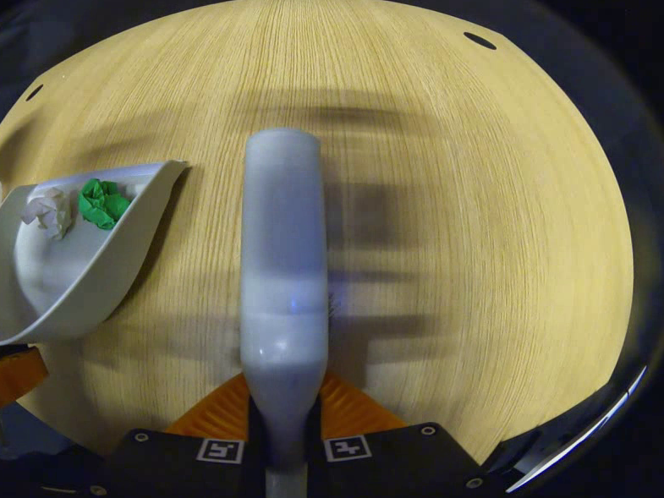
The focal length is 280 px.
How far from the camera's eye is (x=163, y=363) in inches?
5.18

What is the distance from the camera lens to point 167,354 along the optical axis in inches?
5.24

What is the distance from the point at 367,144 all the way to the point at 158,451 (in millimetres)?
203

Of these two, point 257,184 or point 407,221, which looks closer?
point 257,184

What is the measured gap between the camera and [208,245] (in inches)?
5.85

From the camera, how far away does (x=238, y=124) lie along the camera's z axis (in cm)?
16.9

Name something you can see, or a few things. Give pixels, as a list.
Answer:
- dustpan [70, 279]

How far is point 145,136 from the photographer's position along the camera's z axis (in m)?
0.163

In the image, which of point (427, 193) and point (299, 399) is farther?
point (427, 193)

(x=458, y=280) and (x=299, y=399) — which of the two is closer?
(x=299, y=399)

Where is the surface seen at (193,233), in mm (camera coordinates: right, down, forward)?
(-80, -12, 149)

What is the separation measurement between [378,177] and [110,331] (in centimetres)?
20.7

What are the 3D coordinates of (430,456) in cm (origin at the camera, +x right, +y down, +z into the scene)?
(3.4, 6.5, 5.5)

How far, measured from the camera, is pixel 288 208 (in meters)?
0.109

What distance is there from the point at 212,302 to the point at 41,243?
0.171 metres

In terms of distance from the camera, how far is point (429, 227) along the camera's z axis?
0.534 ft

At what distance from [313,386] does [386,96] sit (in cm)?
21.7

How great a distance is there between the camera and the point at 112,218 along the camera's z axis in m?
0.135
